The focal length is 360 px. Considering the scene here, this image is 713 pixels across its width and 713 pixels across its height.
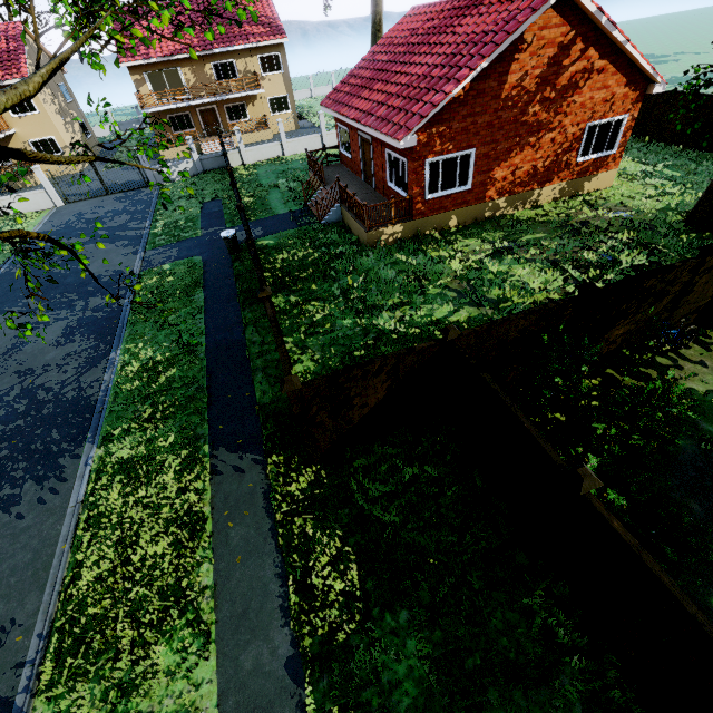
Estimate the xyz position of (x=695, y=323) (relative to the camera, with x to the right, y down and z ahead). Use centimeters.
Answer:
(885, -86, 930)

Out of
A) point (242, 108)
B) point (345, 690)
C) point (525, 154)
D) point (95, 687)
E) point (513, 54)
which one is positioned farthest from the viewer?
point (242, 108)

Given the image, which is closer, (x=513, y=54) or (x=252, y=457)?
(x=252, y=457)

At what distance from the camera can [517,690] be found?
15.7ft

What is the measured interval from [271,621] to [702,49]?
235 feet

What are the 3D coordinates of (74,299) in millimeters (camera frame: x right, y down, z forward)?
(-11549, -2346, 14578)

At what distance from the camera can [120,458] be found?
849cm

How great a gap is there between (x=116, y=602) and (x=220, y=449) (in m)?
3.12

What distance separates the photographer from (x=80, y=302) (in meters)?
14.3

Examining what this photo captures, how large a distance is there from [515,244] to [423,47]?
885 cm

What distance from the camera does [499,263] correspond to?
498 inches

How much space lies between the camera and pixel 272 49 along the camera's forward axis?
3095 cm

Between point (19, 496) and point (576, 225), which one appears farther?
point (576, 225)

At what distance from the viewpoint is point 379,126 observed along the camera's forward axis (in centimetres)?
1315

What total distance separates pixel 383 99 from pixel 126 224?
15.8 metres

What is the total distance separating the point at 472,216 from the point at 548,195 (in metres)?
3.74

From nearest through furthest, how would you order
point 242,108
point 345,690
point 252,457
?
point 345,690 < point 252,457 < point 242,108

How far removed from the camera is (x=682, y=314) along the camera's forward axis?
879 centimetres

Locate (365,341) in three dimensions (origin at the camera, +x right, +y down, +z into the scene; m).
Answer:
(0.27, -0.43, 10.30)

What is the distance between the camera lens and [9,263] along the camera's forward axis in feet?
59.6

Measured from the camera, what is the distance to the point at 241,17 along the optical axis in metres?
4.04

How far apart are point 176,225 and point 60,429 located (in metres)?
13.4

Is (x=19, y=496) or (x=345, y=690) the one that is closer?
(x=345, y=690)
